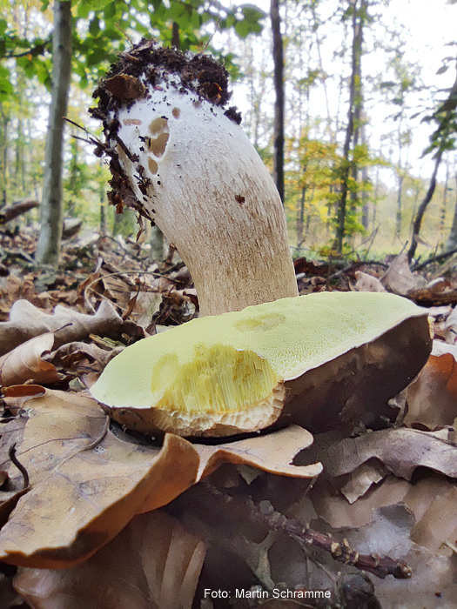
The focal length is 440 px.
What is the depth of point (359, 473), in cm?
13.7
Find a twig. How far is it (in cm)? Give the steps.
Location: (312, 536)
Edges: (206, 487), (410, 576)
Size in the image = sqrt((410 - 206)^2 + (576 - 487)^2) = 223 px
True size: about 5.7 cm
Distance = focal length * true size / size in the image = 440 * 5.7 / 223 = 11.2 cm
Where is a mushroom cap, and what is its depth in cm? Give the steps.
Location: (268, 365)
Edges: (96, 397), (427, 334)
Size in the image = sqrt((427 - 96)^2 + (397 - 334)^2) = 337 px
True size: about 10.7 cm
Distance = focal length * true size / size in the image = 440 * 10.7 / 337 = 14.0 cm
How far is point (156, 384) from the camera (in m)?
0.138
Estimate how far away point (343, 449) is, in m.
0.142
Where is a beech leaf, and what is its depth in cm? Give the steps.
Location: (125, 571)
Edges: (23, 595), (204, 552)
Size in the image = sqrt((204 - 23)^2 + (595 - 552)^2) = 186 px
True size: about 4.7 cm
Distance = focal length * true size / size in the image = 440 * 4.7 / 186 = 11.1 cm
